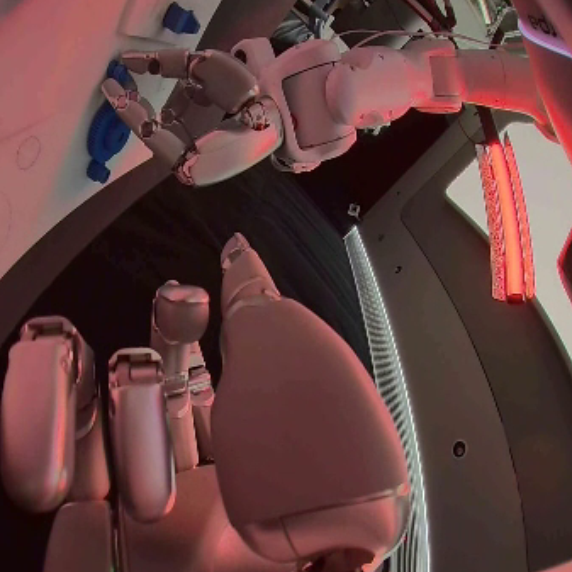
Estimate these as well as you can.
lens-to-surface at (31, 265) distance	14.3cm
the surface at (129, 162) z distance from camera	27.1cm
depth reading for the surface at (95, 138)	15.5cm
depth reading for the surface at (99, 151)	16.9cm
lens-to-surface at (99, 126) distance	15.2cm
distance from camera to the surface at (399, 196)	280.5cm
